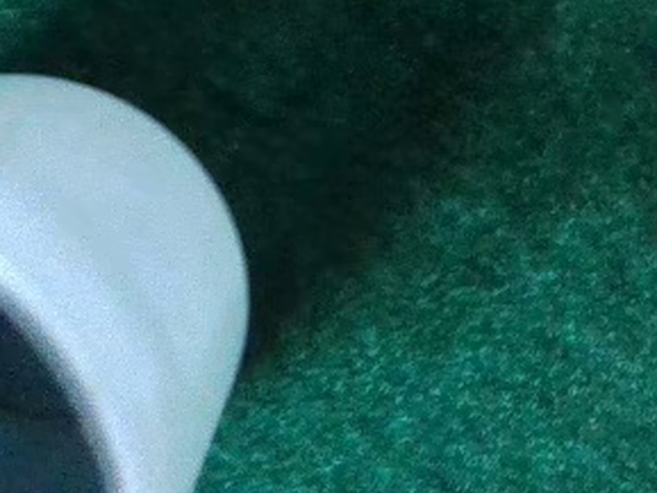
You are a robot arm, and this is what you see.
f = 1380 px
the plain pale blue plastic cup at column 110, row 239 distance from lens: 5.7 in
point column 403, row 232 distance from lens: 8.8 in
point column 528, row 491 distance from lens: 9.1 in
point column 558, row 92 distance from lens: 8.6 in
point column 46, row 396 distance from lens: 9.0 in
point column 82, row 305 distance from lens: 5.0 in
